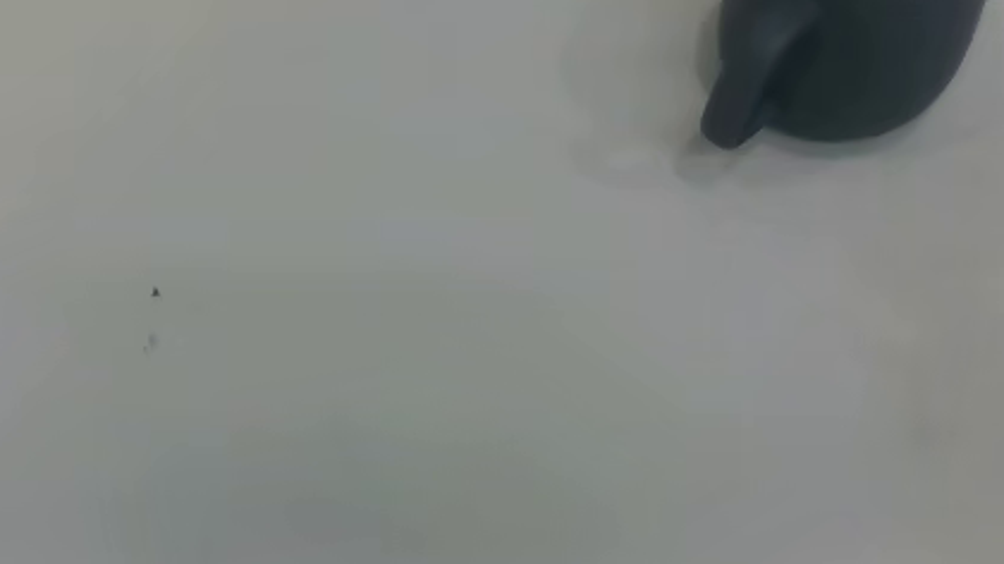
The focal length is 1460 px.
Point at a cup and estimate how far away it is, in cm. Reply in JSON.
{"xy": [859, 3], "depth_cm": 50.5}
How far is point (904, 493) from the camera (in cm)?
50.9
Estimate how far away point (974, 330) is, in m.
0.54
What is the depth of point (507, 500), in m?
0.51
